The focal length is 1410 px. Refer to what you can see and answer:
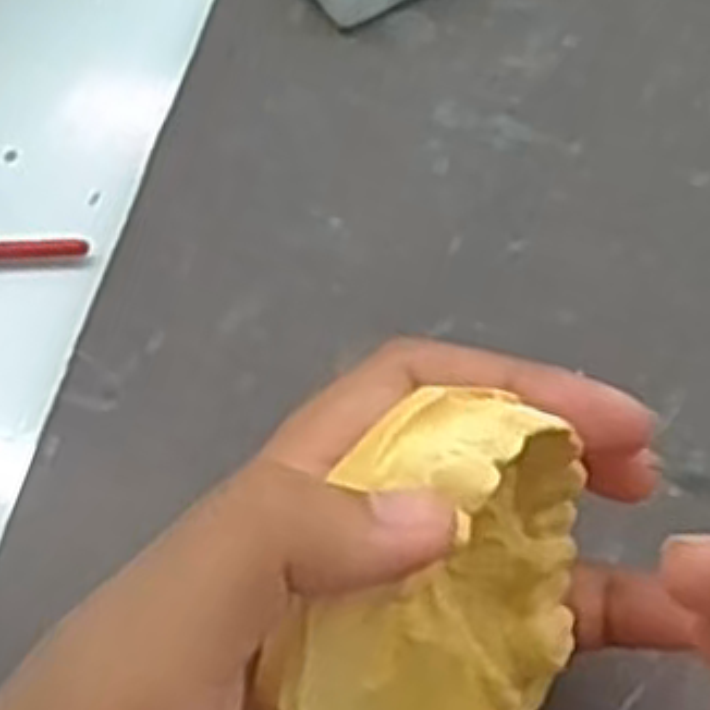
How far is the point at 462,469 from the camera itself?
0.204 m

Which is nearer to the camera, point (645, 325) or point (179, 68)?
point (645, 325)

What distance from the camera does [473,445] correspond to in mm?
207

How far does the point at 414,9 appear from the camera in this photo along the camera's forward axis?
1.175ft

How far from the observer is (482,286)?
0.319 m

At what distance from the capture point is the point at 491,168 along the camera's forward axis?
0.334 meters

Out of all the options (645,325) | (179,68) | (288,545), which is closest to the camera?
(288,545)

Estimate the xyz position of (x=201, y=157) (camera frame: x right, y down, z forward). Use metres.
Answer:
(-0.037, -0.047, 0.333)

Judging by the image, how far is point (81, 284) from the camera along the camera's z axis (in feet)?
1.043

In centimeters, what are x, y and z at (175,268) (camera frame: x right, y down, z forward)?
(-4.1, -2.0, 32.1)

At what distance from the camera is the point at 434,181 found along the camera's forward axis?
333mm

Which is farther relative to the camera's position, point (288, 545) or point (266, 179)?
point (266, 179)

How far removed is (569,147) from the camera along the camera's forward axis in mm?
337

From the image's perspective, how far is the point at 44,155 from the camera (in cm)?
34.1

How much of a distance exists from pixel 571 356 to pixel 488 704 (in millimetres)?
92

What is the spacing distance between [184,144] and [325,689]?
16.7 centimetres

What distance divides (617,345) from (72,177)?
135mm

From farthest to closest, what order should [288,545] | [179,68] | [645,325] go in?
[179,68] > [645,325] > [288,545]

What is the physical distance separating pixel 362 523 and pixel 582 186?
6.47 inches

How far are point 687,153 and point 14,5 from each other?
0.178 metres

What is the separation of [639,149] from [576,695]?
0.434 feet

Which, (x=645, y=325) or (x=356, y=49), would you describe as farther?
(x=356, y=49)

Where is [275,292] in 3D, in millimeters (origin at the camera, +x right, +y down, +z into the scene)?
(-18, -14, 320)
